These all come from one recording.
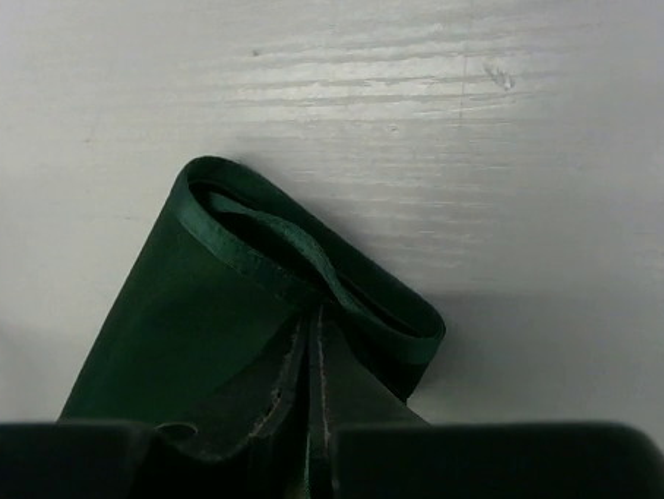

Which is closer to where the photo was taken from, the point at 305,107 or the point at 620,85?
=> The point at 620,85.
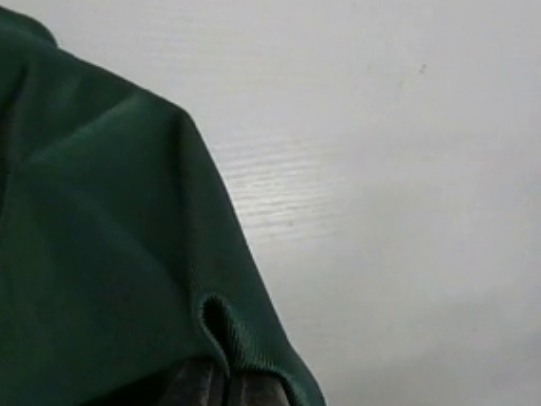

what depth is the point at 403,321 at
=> 41.7 centimeters.
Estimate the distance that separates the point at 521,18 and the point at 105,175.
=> 31.3 centimeters.
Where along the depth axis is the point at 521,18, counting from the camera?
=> 46.3 centimeters.
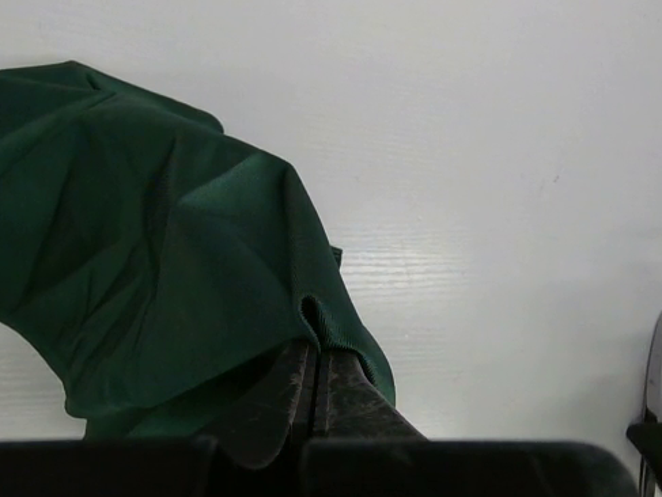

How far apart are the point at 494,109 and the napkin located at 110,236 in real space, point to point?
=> 30.3 centimeters.
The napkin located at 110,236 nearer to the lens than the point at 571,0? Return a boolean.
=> True
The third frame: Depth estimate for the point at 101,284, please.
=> 29.5 centimeters.
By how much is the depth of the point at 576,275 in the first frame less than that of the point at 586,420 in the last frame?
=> 32.2 centimeters.
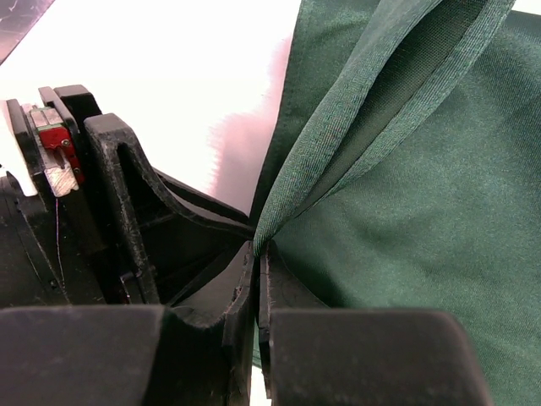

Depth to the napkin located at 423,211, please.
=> 16.5 centimeters.
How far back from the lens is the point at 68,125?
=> 10.2 centimeters.
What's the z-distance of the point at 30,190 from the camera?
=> 9.5 centimeters.
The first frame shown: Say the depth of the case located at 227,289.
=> 15.1 centimeters.
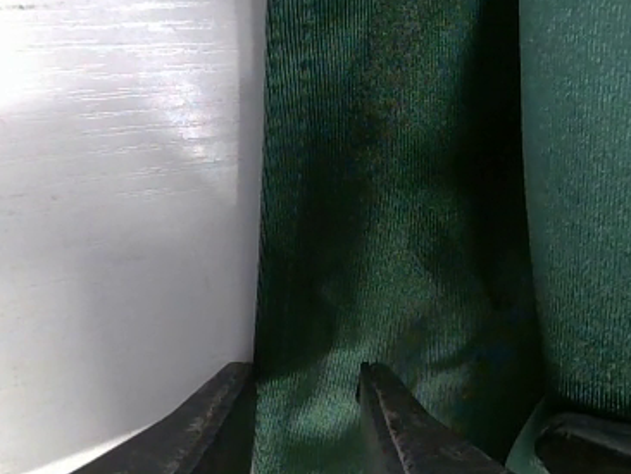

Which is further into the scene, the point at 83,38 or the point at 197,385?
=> The point at 197,385.
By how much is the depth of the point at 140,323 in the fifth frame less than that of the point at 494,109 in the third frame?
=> 29.7 centimeters.
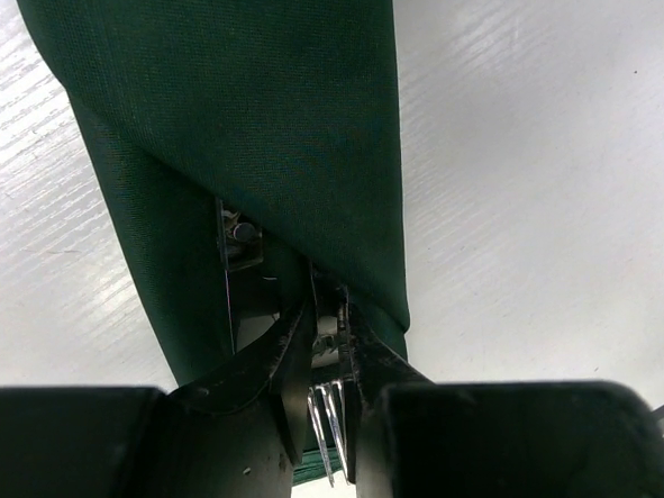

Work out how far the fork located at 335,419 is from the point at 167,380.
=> 6.5 centimeters.
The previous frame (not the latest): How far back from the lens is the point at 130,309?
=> 13.0 centimeters.
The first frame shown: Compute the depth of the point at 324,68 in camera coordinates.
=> 14.2 centimeters.
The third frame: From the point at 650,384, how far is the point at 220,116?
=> 44.3 centimeters.
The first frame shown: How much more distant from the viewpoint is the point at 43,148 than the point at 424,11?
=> 6.6 centimeters.
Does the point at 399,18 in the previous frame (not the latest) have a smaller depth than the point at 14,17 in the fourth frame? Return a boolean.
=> True
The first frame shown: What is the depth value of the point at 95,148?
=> 18.3 centimeters.
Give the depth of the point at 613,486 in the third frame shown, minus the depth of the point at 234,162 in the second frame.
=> -34.3 centimeters.
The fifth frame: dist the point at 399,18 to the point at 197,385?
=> 8.5 centimeters.
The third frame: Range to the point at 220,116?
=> 35.7 centimeters.
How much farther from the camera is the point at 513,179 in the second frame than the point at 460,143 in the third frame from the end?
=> 30.3 centimeters.
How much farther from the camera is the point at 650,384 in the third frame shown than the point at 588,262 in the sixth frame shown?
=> 28.4 centimeters.
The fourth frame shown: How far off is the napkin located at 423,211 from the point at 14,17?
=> 31.5 centimeters.
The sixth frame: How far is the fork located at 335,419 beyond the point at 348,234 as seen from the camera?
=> 2.1 centimeters.
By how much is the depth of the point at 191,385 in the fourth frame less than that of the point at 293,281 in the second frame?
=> 33.5 centimeters.
